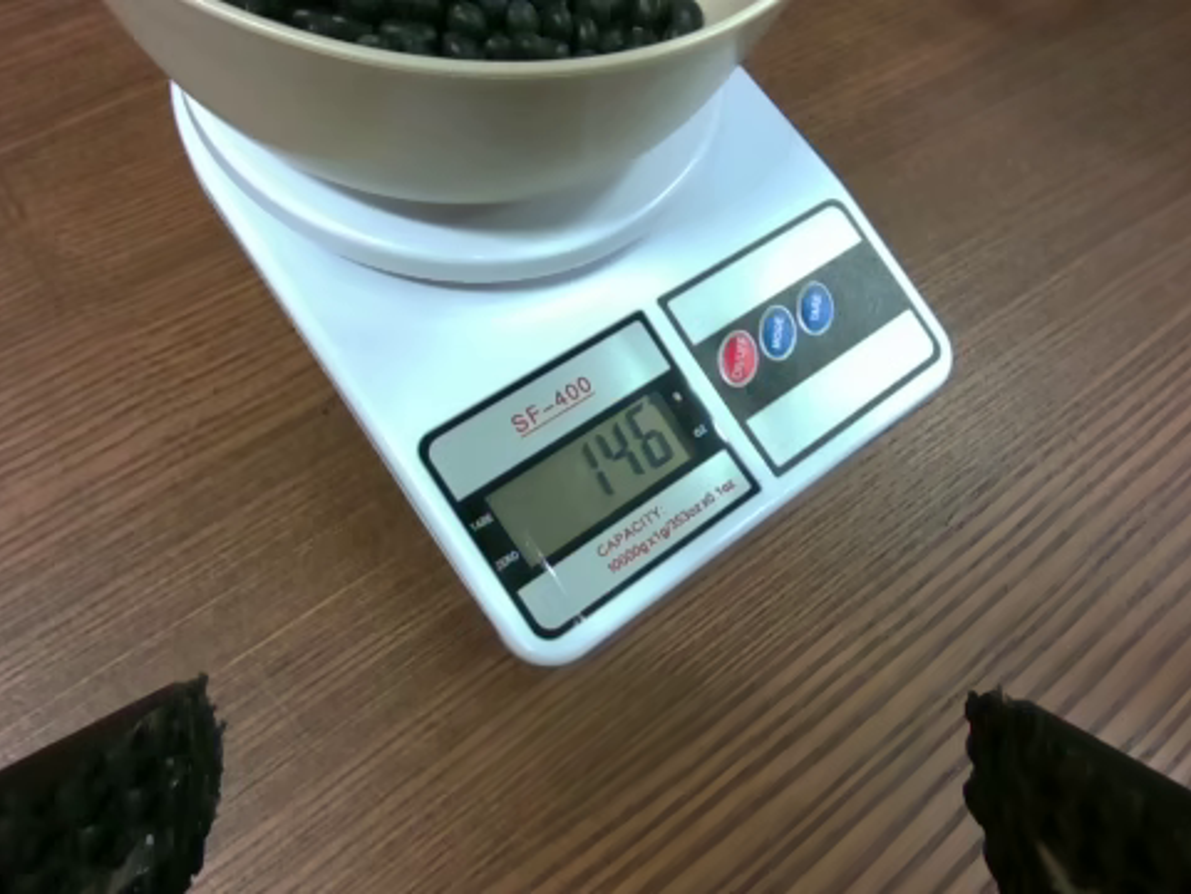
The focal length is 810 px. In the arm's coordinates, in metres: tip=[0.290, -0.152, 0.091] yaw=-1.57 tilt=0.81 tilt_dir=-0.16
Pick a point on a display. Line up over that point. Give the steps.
Display: pixel (606, 463)
Going straight down, the gripper lands at: (539, 735)
Gap right in the picture: about 0.012 m
Gap up in the picture: about 0.063 m
Picture right, in the arm's axes = (cos(yaw), sin(yaw)) = (cos(-1.57), sin(-1.57)) = (0.001, -1.000)
Picture up, in the arm's axes = (-sin(yaw), cos(yaw)) = (1.000, 0.001)
Move = gap right * picture right + gap up * picture up = 0.012 * (0.001, -1.000) + 0.063 * (1.000, 0.001) = (0.063, -0.012) m
Target = tip + move = (0.290, -0.152) + (0.063, -0.012) = (0.353, -0.164) m
Distance to move = sqrt(0.063^2 + (-0.012)^2) = 0.064 m
Lined up before the move (within 0.02 m)? 0.064 >= 0.02, so no
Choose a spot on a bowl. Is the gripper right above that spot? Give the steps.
Bowl: pixel (420, 127)
Going straight down, the gripper lands at: (539, 735)
Gap right in the picture: about -0.031 m
Gap up in the picture: about 0.098 m
Picture right, in the arm's axes = (cos(yaw), sin(yaw)) = (cos(-1.57), sin(-1.57)) = (0.001, -1.000)
Picture up, in the arm's axes = (-sin(yaw), cos(yaw)) = (1.000, 0.001)
Move = gap right * picture right + gap up * picture up = -0.031 * (0.001, -1.000) + 0.098 * (1.000, 0.001) = (0.098, 0.031) m
Target = tip + move = (0.290, -0.152) + (0.098, 0.031) = (0.388, -0.121) m
Distance to move = sqrt(0.098^2 + 0.031^2) = 0.103 m
Lined up (within 0.02 m)? 0.103 >= 0.02, so no
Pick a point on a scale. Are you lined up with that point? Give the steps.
Scale: pixel (619, 351)
Going straight down, the gripper lands at: (539, 735)
Gap right in the picture: about 0.015 m
Gap up in the picture: about 0.092 m
Picture right, in the arm's axes = (cos(yaw), sin(yaw)) = (cos(-1.57), sin(-1.57)) = (0.001, -1.000)
Picture up, in the arm's axes = (-sin(yaw), cos(yaw)) = (1.000, 0.001)
Move = gap right * picture right + gap up * picture up = 0.015 * (0.001, -1.000) + 0.092 * (1.000, 0.001) = (0.092, -0.015) m
Target = tip + move = (0.290, -0.152) + (0.092, -0.015) = (0.382, -0.167) m
Distance to move = sqrt(0.092^2 + (-0.015)^2) = 0.093 m
Lined up (within 0.02 m)? 0.093 >= 0.02, so no
